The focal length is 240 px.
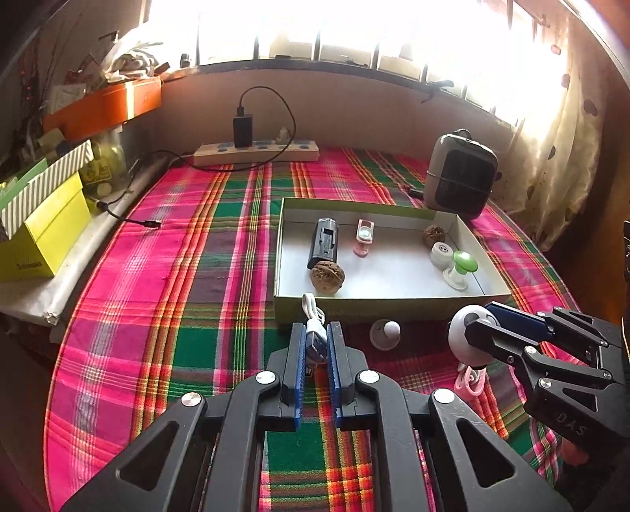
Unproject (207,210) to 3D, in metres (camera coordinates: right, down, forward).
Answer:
(-0.146, -0.078, 0.303)

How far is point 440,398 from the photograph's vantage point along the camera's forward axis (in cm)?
6.3

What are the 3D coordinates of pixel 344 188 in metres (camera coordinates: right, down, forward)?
(0.049, -0.128, 0.379)

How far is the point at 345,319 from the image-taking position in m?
0.192

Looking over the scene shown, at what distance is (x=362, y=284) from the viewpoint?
0.232 metres

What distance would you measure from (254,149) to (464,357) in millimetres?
471

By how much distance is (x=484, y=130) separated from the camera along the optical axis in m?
0.520

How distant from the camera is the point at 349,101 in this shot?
1.547 ft

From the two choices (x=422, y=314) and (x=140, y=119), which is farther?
(x=140, y=119)

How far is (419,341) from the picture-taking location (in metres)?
0.193

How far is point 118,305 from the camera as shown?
183mm

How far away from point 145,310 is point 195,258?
0.261 ft

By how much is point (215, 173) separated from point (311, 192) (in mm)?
191

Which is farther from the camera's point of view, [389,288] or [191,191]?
[191,191]

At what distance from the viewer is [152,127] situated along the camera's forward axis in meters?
0.404

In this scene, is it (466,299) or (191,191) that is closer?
(466,299)

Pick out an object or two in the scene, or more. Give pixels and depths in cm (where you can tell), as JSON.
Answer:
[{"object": "black battery", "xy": [323, 243], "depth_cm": 23.9}, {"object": "green box", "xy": [354, 310], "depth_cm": 18.2}, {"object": "white USB cable", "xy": [312, 319]}, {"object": "pink clip", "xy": [364, 235], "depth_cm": 25.4}, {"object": "disc", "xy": [386, 333], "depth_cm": 16.7}, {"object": "green-capped toy", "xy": [458, 270], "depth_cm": 23.2}]

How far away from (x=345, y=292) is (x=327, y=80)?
49.5cm
